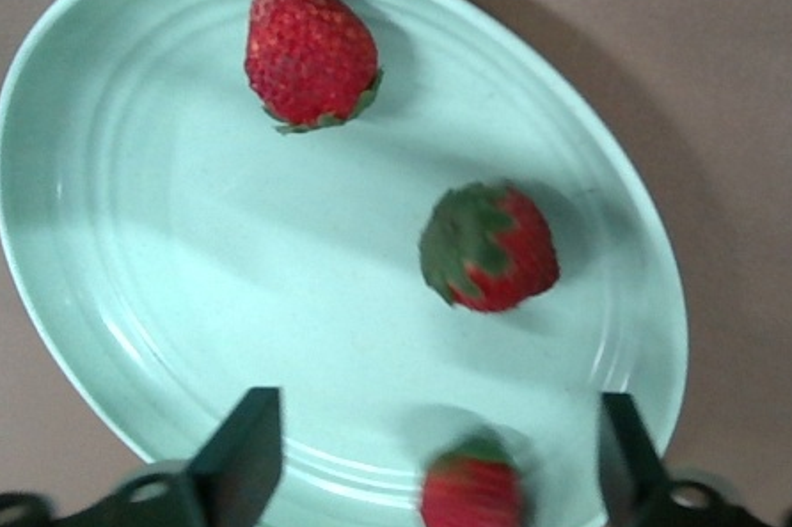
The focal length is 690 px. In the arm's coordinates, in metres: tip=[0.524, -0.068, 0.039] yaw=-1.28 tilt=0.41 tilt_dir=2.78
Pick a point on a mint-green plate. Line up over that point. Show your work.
Mint-green plate: pixel (199, 254)
Spot straight below the gripper: (484, 339)
Offset right in the picture ≈ -0.094 m
Offset up in the picture ≈ 0.017 m
Picture right, in the arm's axes = (cos(yaw), sin(yaw)) = (cos(-1.28), sin(-1.28)) = (0.287, -0.958)
Picture up, in the arm's axes = (-sin(yaw), cos(yaw)) = (0.958, 0.287)
Move = offset right × picture right + offset up × picture up = -0.094 × (0.287, -0.958) + 0.017 × (0.958, 0.287) = (-0.011, 0.095) m
New position = tip + move = (0.524, -0.068) + (-0.011, 0.095) = (0.513, 0.027) m
Length of the move = √((-0.011)² + 0.095²) = 0.096 m
Lined up before the move (within 0.02 m)? 0.096 ≥ 0.02, so no
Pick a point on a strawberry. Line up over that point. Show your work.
Strawberry: pixel (313, 70)
Spot straight below the gripper: (484, 339)
Offset right in the picture ≈ -0.031 m
Offset up in the picture ≈ 0.086 m
Picture right, in the arm's axes = (cos(yaw), sin(yaw)) = (cos(-1.28), sin(-1.28)) = (0.287, -0.958)
Picture up, in the arm's axes = (-sin(yaw), cos(yaw)) = (0.958, 0.287)
Move = offset right × picture right + offset up × picture up = -0.031 × (0.287, -0.958) + 0.086 × (0.958, 0.287) = (0.073, 0.054) m
New position = tip + move = (0.524, -0.068) + (0.073, 0.054) = (0.597, -0.014) m
Length of the move = √(0.073² + 0.054²) = 0.091 m
Lined up before the move (within 0.02 m)? 0.091 ≥ 0.02, so no
